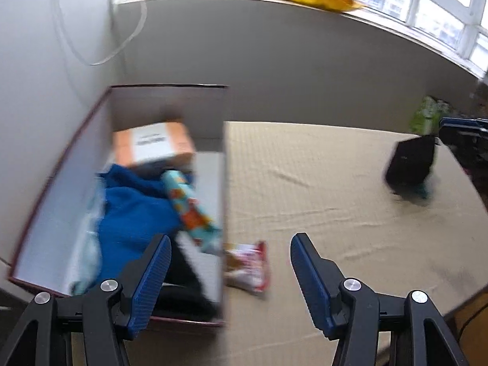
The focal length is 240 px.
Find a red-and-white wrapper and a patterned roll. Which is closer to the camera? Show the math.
Red-and-white wrapper: pixel (251, 267), depth ≈ 24.5 cm
Patterned roll: pixel (192, 216), depth ≈ 27.4 cm
Depths: 24.5 < 27.4
Answer: red-and-white wrapper
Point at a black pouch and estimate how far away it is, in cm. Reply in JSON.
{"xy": [409, 161], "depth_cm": 32.7}
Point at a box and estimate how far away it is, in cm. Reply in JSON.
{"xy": [49, 220], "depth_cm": 19.6}
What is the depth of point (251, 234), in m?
0.29
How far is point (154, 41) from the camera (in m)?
0.58
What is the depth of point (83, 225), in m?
0.27
